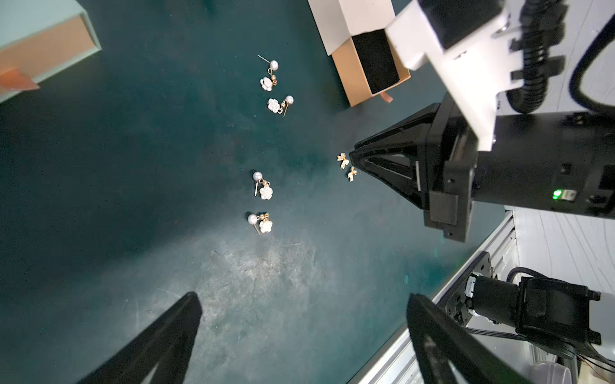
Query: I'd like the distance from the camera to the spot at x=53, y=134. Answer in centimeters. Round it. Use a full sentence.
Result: The camera sees the spot at x=53, y=134 at a depth of 12 cm.
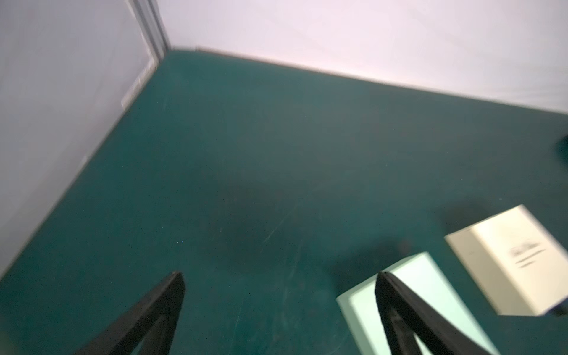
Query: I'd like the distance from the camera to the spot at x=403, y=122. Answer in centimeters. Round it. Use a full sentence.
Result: The camera sees the spot at x=403, y=122 at a depth of 34 cm.
